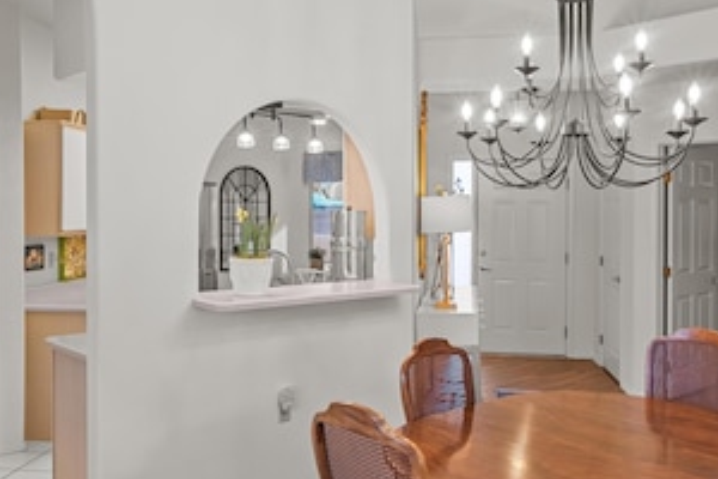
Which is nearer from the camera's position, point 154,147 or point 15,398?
point 154,147

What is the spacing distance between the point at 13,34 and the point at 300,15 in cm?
219

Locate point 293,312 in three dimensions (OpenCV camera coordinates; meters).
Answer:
(-0.32, 0.35, 3.64)

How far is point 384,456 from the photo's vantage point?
1.88 meters

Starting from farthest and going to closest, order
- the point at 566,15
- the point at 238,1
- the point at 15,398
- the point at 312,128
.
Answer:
the point at 312,128
the point at 15,398
the point at 238,1
the point at 566,15

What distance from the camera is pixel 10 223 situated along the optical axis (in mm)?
4544

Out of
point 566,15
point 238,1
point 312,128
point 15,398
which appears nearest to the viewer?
point 566,15

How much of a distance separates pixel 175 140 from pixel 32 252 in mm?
2844

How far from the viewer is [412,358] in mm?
2947

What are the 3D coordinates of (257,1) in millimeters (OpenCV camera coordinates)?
(-464, -1076, 3470)

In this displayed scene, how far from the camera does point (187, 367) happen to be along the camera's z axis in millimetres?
3260

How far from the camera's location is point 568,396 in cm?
312

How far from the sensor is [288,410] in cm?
362

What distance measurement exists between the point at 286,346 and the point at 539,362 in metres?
4.52

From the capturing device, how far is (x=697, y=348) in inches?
126

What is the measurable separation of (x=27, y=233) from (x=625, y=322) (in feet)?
15.1

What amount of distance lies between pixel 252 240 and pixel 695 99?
75.0 inches

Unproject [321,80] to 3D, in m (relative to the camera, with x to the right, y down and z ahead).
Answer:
(-0.19, -0.77, 3.74)

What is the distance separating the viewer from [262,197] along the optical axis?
861cm

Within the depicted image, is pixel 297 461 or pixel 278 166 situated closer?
pixel 297 461

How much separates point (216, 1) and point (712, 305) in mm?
5030

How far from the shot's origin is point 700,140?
5.70m

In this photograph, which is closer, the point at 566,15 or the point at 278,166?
the point at 566,15
